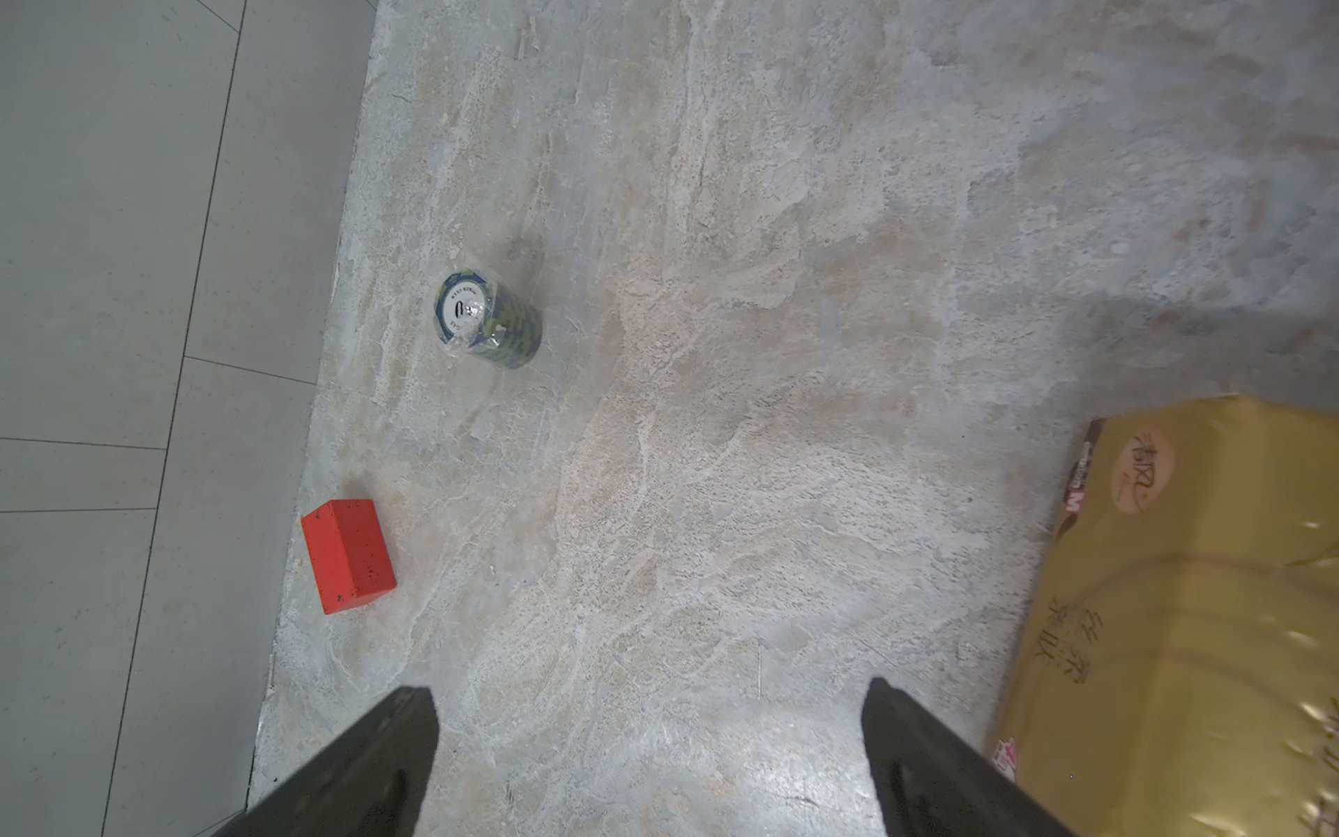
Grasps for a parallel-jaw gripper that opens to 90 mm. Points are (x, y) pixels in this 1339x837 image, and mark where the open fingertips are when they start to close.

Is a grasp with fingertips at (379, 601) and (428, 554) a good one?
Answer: No

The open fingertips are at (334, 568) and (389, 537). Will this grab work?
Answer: Yes

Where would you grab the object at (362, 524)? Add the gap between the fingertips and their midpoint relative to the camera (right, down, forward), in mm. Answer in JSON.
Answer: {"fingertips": [[347, 485], [386, 619]], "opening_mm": 84, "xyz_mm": [-179, 66, 293]}

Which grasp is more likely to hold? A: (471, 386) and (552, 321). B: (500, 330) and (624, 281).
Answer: A

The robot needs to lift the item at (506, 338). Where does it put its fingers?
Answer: [[444, 365], [556, 312]]

